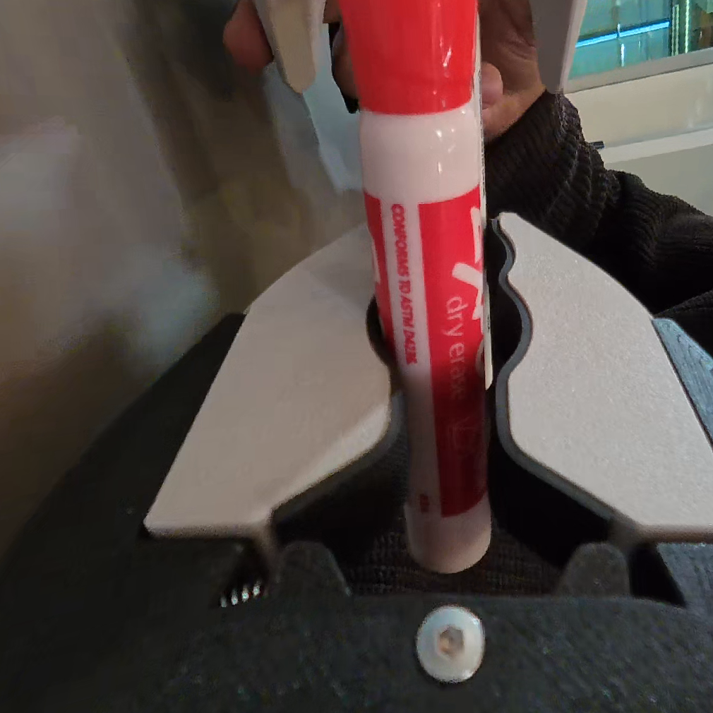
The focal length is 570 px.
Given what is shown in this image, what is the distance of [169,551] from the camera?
0.07m

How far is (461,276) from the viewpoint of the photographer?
0.08m

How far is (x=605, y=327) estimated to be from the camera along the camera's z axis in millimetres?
86

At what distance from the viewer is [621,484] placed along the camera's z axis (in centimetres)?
6.7

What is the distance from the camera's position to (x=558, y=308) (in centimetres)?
9.1

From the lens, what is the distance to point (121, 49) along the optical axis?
0.436 ft

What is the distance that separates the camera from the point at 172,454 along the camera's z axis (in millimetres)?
80

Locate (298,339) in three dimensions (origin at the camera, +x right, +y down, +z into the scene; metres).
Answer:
(-0.008, -0.004, 0.093)

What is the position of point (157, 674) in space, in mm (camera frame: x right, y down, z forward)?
(-15, 26, 58)

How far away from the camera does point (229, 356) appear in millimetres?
92

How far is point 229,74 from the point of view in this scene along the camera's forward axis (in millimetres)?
175
